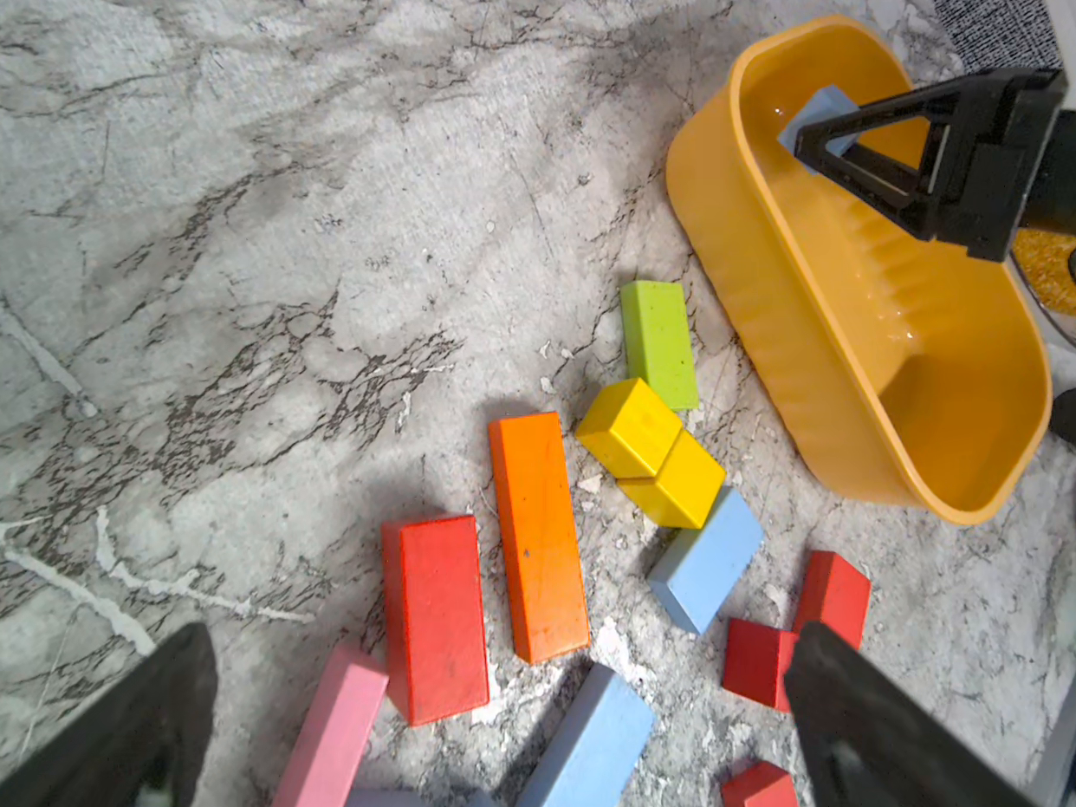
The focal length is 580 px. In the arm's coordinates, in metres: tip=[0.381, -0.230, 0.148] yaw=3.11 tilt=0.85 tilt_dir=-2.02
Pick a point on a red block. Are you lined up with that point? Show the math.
Red block: pixel (433, 619)
Where the gripper would land if lowered vertically: (338, 570)
Gap right in the picture ≈ 0.026 m
Gap up in the picture ≈ -0.013 m
Picture right, in the arm's axes = (cos(yaw), sin(yaw)) = (cos(3.11), sin(3.11)) = (-1.000, 0.032)
Picture up, in the arm's axes = (-sin(yaw), cos(yaw)) = (-0.032, -1.000)
Move = gap right × picture right + gap up × picture up = 0.026 × (-1.000, 0.032) + (-0.013) × (-0.032, -1.000) = (-0.026, 0.014) m
Goal = tip + move = (0.381, -0.230) + (-0.026, 0.014) = (0.355, -0.216) m
Length of the move = √((-0.026)² + 0.014²) = 0.030 m
Lined up (within 0.02 m)? 0.030 ≥ 0.02, so no
